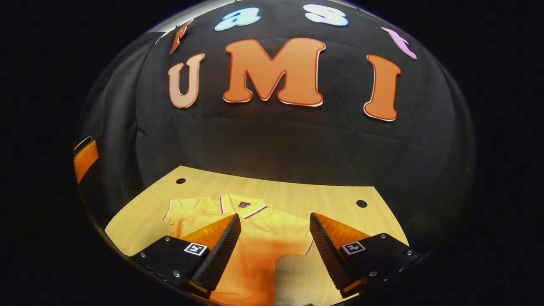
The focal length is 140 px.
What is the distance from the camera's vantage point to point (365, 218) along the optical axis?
0.34 meters

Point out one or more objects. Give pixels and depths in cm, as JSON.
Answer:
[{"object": "yellow-orange polo shirt", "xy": [254, 238], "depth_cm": 29.9}, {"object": "wooden table", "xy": [297, 191], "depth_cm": 53.1}]

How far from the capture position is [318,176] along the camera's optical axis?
56.0 centimetres

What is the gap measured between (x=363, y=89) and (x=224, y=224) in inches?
21.25

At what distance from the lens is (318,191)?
0.52 metres

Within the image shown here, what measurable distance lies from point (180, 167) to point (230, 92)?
0.57 meters

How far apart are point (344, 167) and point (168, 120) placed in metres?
0.90

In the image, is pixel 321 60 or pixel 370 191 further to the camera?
pixel 370 191

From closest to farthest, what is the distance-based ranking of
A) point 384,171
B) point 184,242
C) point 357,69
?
point 184,242
point 357,69
point 384,171

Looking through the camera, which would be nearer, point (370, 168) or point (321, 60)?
point (321, 60)

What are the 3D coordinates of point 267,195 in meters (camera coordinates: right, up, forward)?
(-0.019, -0.168, 0.503)

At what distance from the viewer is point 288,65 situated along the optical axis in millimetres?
343

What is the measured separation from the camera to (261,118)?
0.47m

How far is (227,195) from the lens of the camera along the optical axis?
0.46 metres

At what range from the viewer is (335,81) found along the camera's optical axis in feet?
1.14

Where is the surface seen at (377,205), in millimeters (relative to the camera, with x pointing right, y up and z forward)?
(420, -224, 391)

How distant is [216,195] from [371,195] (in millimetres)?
649

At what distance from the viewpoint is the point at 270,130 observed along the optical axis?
48.8cm
